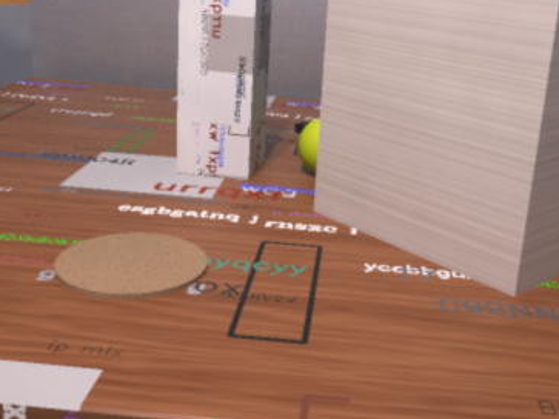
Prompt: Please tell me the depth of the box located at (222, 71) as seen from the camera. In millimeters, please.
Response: It's 683 mm away.

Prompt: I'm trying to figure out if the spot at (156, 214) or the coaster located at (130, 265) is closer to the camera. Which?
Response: The coaster located at (130, 265) is closer to the camera.

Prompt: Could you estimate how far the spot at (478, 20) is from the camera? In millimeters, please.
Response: It's 483 mm away.

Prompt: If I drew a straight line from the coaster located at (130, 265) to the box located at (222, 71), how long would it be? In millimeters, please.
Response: Somewhere around 242 mm.

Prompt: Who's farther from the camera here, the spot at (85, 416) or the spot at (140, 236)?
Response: My answer is the spot at (140, 236).

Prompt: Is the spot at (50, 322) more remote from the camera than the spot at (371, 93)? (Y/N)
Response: N.

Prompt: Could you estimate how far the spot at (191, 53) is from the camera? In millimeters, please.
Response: Depth: 684 mm.

